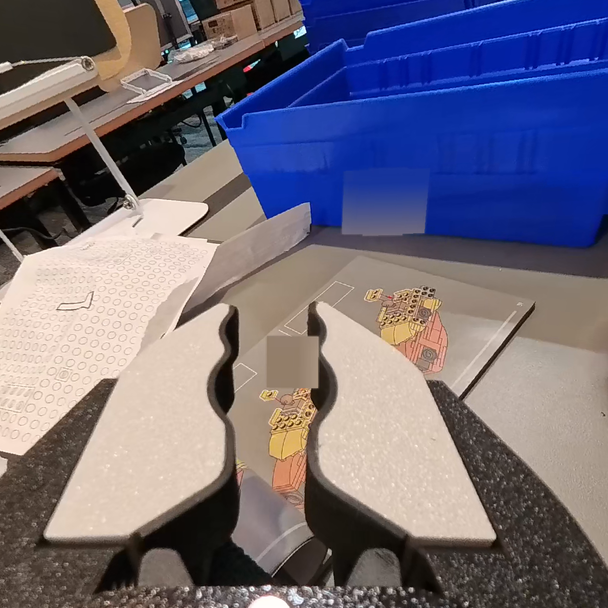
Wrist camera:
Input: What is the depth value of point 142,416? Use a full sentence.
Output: Point 142,416 has a depth from the camera of 79 mm.
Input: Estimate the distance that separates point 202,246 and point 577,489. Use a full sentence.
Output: The 3D distance between point 202,246 and point 577,489 comes to 314 mm.
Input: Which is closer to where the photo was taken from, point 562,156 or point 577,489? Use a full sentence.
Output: Comparing point 562,156 and point 577,489, the smaller distance from the camera belongs to point 577,489.
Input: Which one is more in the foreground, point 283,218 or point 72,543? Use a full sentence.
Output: Looking at point 283,218 and point 72,543, the camera sits closer to point 72,543.
